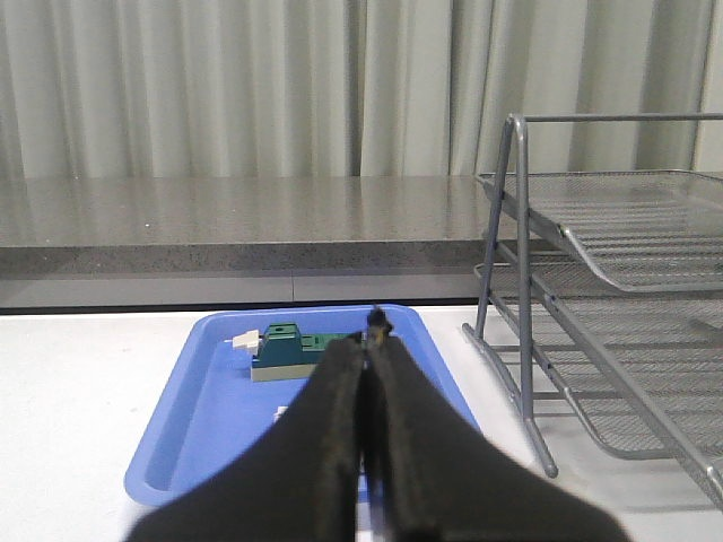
Between pixel (x=150, y=449) and pixel (x=297, y=280), the object deeper in the scene is pixel (x=297, y=280).
The distance from the camera to pixel (x=433, y=330) comes out to 27.5 in.
Pixel (x=663, y=494) lies at roughly 16.1 in from the camera.
Out of pixel (x=415, y=481) and pixel (x=318, y=159), closest to the camera is pixel (x=415, y=481).
Pixel (x=318, y=159) and pixel (x=415, y=481) are 51.7 in apart.
The camera sees pixel (x=293, y=29) at a depth of 48.8 in.
Pixel (x=663, y=494) lies at a distance from pixel (x=297, y=280) of about 19.2 in.
